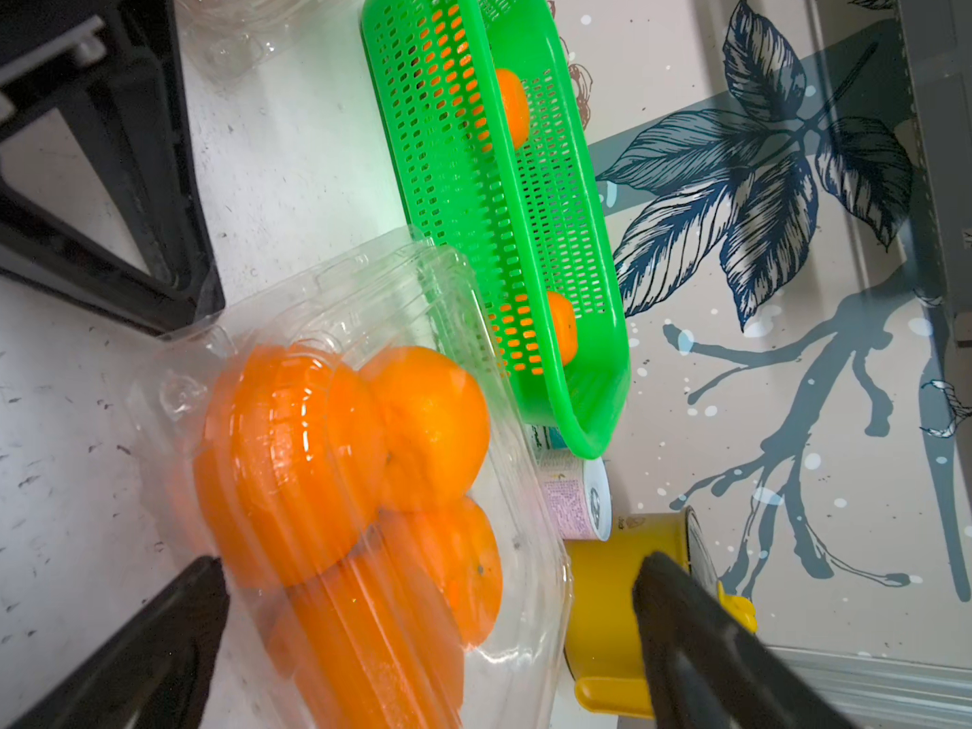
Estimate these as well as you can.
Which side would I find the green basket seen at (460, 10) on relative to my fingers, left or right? Right.
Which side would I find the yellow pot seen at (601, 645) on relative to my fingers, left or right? Right.
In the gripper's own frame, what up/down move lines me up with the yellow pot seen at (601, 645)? Down by 333 mm.
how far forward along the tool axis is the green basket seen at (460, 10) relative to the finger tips ~255 mm.
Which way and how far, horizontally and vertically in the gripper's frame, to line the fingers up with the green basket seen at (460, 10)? Right by 14 mm / up by 118 mm.
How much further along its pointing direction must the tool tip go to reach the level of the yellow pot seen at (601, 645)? ~177 mm.
